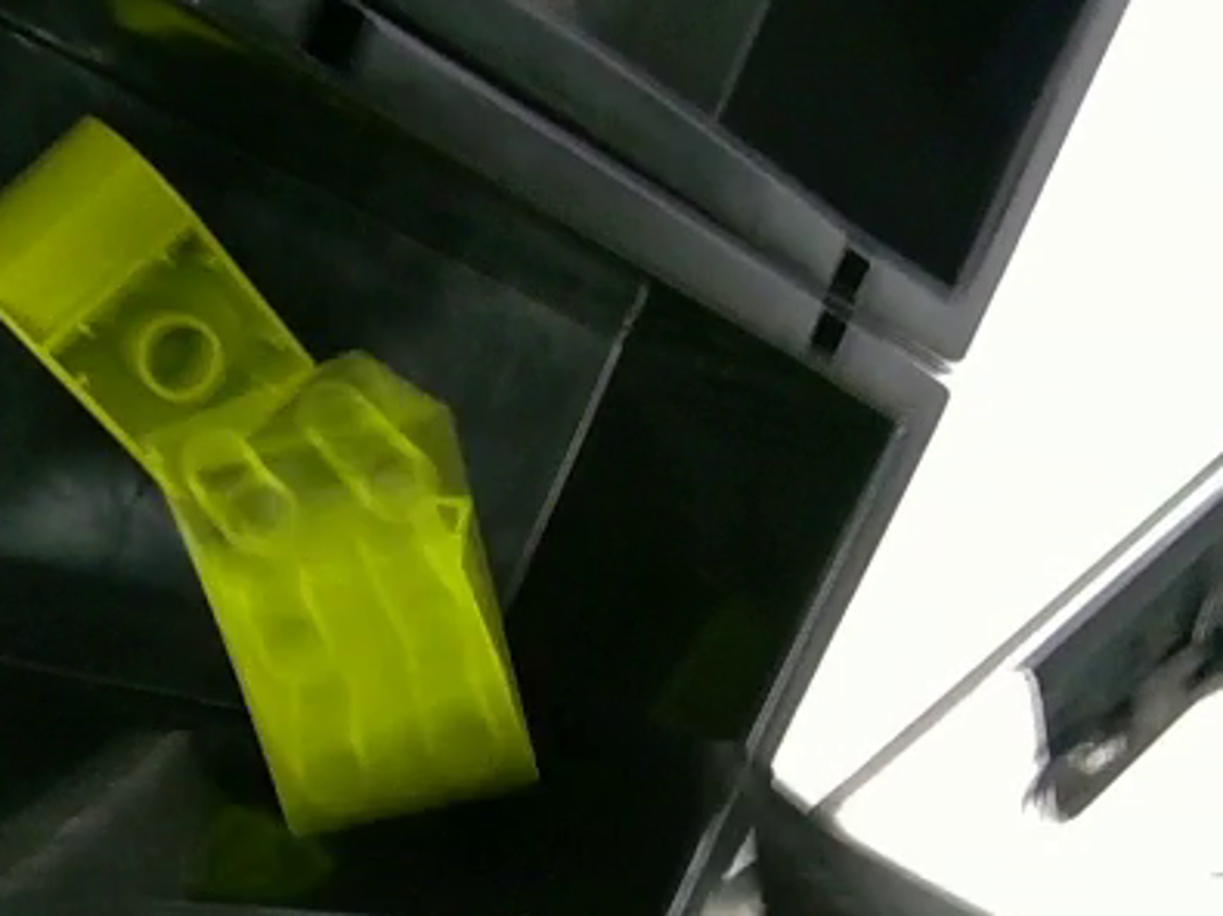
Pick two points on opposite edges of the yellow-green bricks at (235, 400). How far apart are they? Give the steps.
Real span ≈ 11.9 cm
Edge pixels: (72, 135), (479, 797)
Span in pixels = √((479 − 72)² + (797 − 135)²) = 777 px
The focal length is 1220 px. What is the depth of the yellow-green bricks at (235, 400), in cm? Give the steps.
Distance from the camera = focal length × real span ÷ span in pixels = 1220 × 11.9 ÷ 777 = 18.7 cm
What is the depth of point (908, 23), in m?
0.22
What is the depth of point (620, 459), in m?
0.25
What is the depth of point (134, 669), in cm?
22.4
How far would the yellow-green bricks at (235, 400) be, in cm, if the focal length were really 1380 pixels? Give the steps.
Distance from the camera = focal length × real span ÷ span in pixels = 1380 × 11.9 ÷ 777 = 21.1 cm
